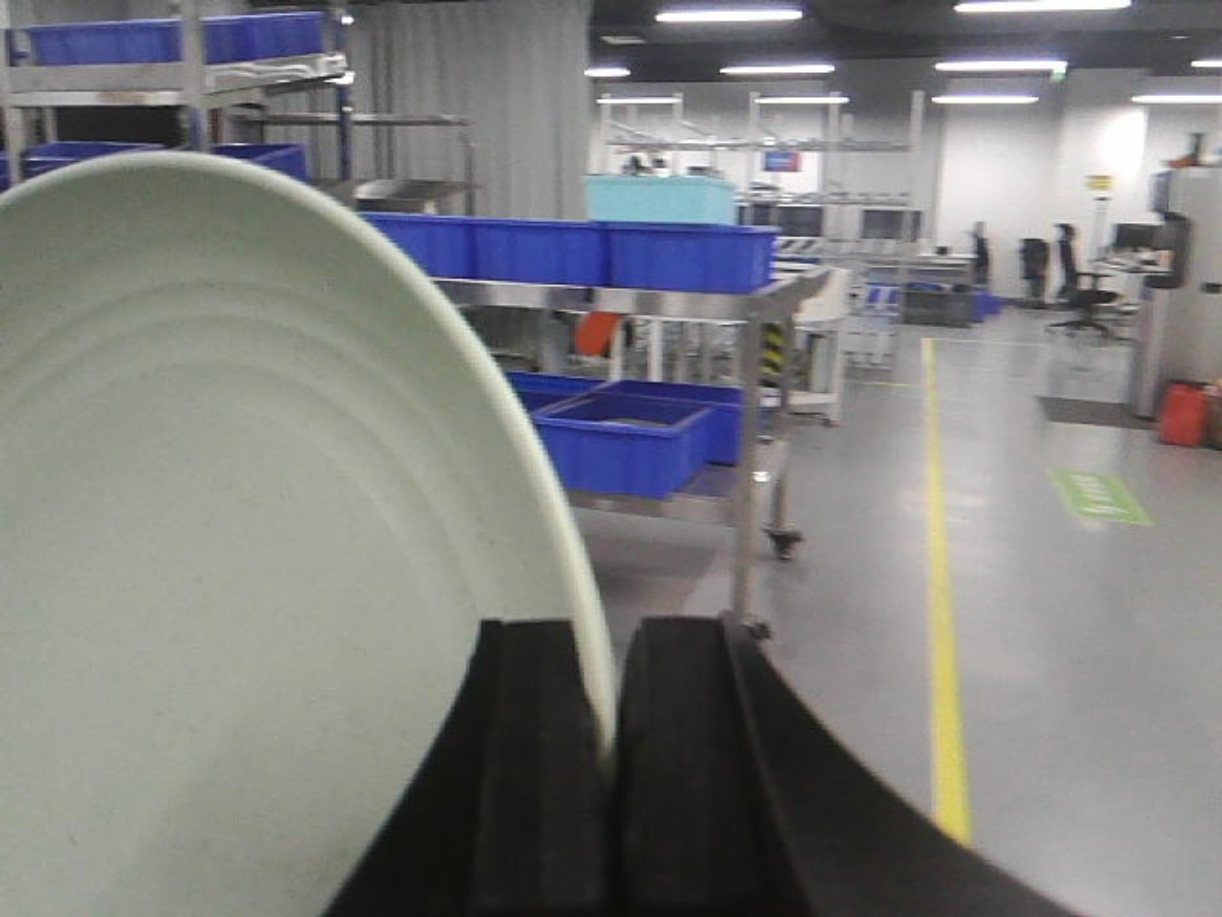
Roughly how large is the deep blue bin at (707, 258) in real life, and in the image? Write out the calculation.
True span ≈ 37.5 cm
Edges: (610, 255), (771, 261)
Apparent span = √((771 − 610)² + (261 − 255)²) = 161 px
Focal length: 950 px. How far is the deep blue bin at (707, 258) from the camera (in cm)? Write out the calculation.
Depth = focal length × true span / apparent span = 950 × 37.5 / 161 = 221.3 cm
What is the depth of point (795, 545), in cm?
275.7
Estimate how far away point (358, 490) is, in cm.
16.5
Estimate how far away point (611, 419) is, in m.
2.577
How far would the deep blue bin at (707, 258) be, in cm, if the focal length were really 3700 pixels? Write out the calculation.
Depth = focal length × true span / apparent span = 3700 × 37.5 / 161 = 861.8 cm
